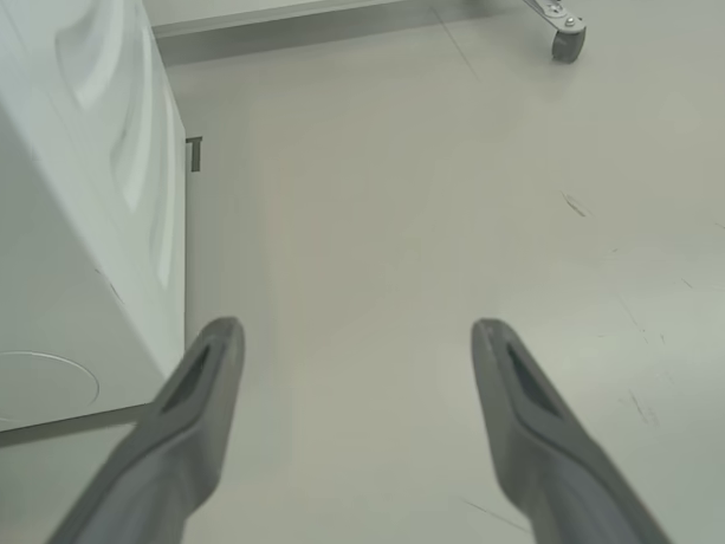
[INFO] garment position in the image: not in frame
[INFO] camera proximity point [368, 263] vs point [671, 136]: point [368, 263]
